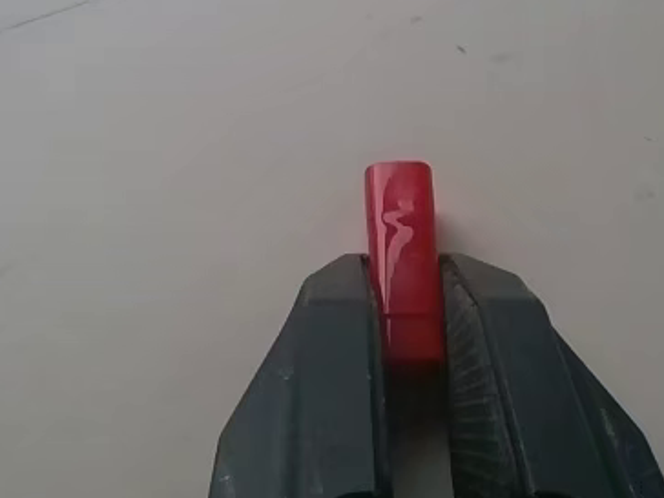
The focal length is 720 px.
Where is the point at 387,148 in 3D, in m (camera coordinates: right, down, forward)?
(0.009, -0.017, 0.123)

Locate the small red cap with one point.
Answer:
[402, 250]

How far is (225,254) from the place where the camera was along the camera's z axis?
113mm

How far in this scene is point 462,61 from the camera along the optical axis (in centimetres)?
13.1

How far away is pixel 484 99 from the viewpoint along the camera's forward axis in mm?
127

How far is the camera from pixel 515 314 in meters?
0.077

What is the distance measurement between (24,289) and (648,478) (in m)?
0.090

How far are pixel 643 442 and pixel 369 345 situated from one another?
27 millimetres

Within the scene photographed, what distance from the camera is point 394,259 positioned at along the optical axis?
0.318 ft

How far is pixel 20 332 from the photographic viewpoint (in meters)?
0.107

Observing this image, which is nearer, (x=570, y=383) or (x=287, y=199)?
(x=570, y=383)

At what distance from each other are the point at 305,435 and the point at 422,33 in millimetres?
93

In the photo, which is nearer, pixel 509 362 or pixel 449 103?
pixel 509 362

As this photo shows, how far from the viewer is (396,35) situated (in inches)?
5.33

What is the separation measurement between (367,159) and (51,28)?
7.2cm

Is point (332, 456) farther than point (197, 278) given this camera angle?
No

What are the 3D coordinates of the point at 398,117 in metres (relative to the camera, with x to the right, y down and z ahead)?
(0.012, -0.023, 0.126)

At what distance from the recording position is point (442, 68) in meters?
0.131
